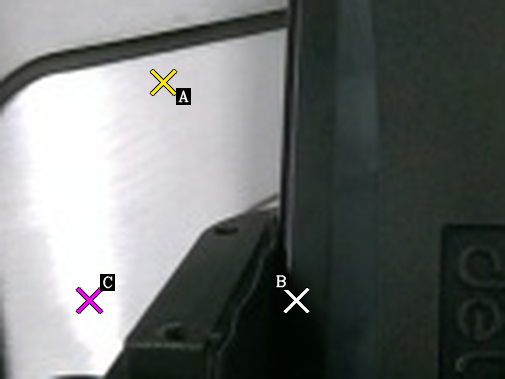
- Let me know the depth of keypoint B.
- About 8.1 cm
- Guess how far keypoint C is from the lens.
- About 12.5 cm
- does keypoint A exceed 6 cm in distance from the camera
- Yep
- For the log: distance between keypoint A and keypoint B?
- About 5.9 cm
